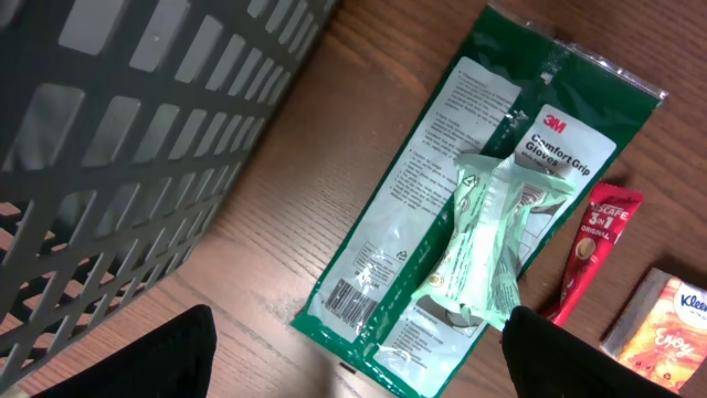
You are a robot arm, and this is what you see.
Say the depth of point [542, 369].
Around 77mm
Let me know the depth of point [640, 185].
Around 268mm
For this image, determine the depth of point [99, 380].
Around 59mm
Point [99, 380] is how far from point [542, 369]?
Around 86mm
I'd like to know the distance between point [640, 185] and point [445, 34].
Around 186mm
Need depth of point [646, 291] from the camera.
Around 262mm
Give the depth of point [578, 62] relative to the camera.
Around 256mm
